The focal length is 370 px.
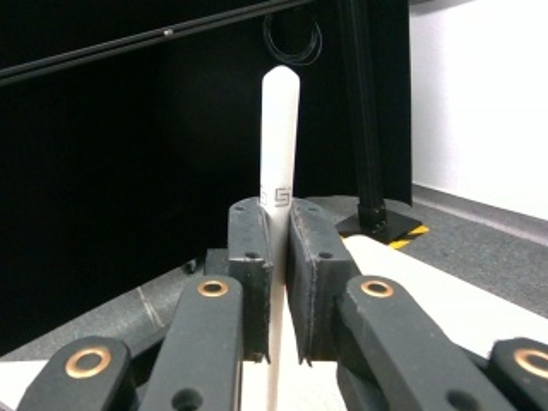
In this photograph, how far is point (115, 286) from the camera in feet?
4.715

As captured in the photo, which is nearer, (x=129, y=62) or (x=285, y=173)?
(x=285, y=173)

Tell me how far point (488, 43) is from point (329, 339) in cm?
162.0

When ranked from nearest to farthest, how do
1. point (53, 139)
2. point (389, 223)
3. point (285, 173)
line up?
point (285, 173) → point (53, 139) → point (389, 223)

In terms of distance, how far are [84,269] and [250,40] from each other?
1.053 meters

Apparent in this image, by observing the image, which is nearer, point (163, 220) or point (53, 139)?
point (53, 139)

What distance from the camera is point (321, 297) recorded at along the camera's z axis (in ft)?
0.264

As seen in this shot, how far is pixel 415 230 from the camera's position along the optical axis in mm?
1681

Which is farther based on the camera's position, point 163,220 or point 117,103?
point 163,220

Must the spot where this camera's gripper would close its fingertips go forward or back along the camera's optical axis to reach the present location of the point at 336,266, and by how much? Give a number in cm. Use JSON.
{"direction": "back", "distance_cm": 3.4}

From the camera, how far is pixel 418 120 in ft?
5.832

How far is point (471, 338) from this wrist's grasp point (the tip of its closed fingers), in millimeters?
444

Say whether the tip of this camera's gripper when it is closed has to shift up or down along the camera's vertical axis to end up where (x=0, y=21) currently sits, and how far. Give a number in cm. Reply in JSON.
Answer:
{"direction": "up", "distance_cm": 49.0}

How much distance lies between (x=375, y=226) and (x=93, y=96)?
1.255 metres

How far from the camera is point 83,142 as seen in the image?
3.829ft

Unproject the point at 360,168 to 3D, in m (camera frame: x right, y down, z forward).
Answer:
(0.369, -0.159, 1.642)

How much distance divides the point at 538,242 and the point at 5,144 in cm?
185.9

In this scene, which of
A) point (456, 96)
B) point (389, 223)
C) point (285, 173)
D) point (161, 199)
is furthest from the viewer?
point (389, 223)

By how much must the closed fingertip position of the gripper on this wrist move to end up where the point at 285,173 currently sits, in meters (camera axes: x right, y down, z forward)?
(0.004, -0.015, -0.016)

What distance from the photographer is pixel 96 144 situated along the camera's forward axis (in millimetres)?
1194

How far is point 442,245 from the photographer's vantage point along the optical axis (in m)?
1.550

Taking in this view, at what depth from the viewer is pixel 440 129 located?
66.72 inches

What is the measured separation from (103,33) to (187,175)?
1.863ft

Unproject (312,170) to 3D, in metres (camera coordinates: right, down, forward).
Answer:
(0.175, -0.164, 1.756)

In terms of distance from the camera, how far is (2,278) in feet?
3.865

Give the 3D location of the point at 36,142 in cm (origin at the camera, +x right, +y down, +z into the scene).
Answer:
(-73.5, -19.4, 108.9)

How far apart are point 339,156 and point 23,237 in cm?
130.3
